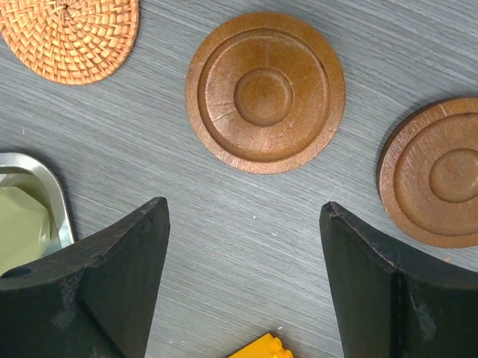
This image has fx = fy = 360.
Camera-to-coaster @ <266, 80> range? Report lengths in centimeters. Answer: Looks like 24.6 centimeters.
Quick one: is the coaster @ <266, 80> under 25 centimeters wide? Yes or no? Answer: Yes
